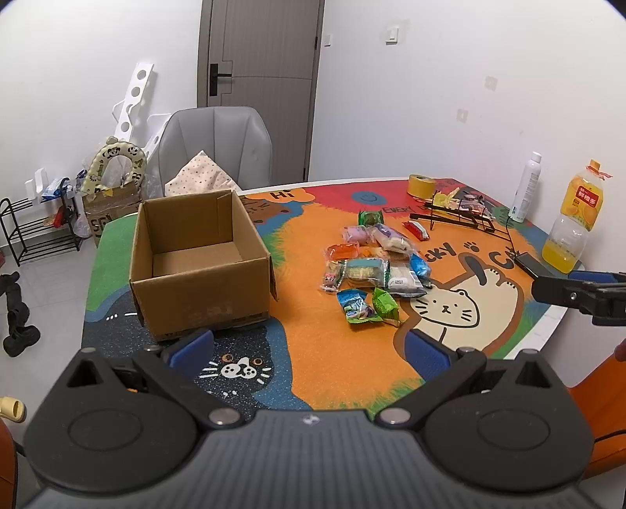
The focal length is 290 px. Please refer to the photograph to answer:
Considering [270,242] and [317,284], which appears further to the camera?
[270,242]

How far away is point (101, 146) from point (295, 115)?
1405mm

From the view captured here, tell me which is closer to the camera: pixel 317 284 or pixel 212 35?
pixel 317 284

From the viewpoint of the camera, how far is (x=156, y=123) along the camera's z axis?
158.1 centimetres

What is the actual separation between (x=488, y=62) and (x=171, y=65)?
1792mm

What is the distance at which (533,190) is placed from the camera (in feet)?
2.278

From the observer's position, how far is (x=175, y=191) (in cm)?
101.1

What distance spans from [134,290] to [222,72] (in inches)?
75.67

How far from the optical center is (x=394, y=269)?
0.438m

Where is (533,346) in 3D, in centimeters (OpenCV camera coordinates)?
(35.4, 13.3, 34.8)

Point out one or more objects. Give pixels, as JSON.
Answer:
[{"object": "cardboard box", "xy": [199, 262]}]

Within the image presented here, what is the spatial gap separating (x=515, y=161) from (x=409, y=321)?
33.50 inches

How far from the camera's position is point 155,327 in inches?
11.44

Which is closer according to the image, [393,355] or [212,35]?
[393,355]

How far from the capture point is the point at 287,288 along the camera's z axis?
42.4 centimetres

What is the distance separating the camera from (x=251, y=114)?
3.606ft

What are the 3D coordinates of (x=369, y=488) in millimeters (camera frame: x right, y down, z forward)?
(10, 39, 39)

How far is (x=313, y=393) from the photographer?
0.288m
